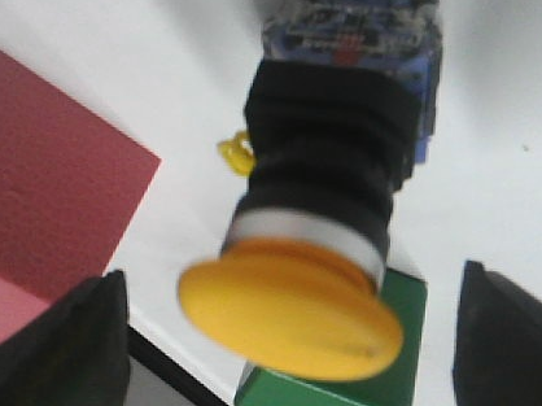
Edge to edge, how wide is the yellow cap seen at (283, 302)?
Approximately 3.4 cm.
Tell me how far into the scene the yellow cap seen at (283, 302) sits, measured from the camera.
Approximately 8.7 cm.
